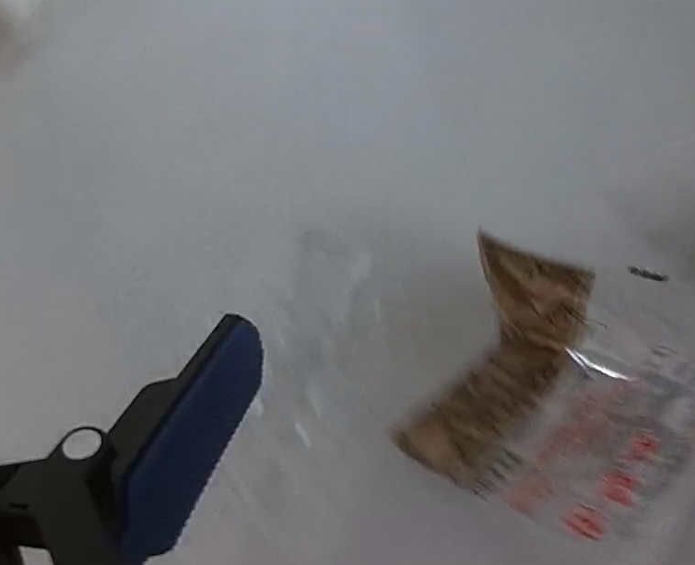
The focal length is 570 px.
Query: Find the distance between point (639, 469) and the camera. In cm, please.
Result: 16 centimetres
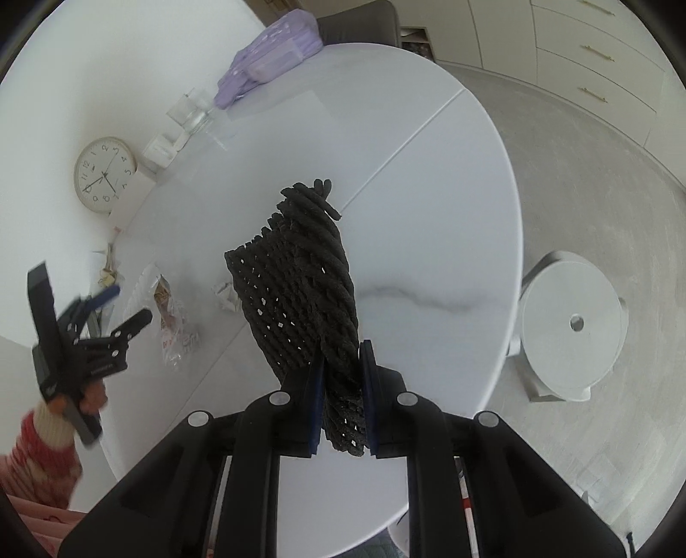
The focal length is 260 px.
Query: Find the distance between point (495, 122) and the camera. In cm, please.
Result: 106 centimetres
